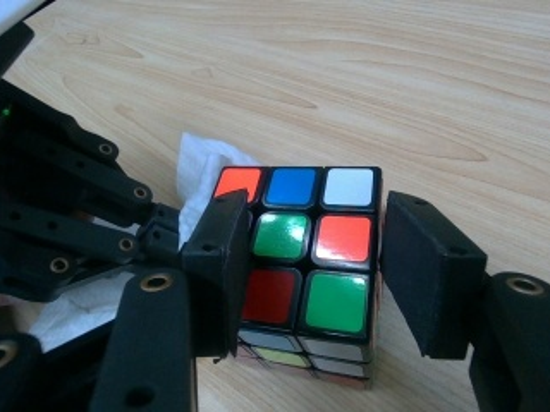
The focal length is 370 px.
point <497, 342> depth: 2.4 inches
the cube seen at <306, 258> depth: 3.5 inches
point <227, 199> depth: 3.7 inches
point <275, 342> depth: 3.5 inches
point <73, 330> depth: 6.5 inches
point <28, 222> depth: 4.5 inches
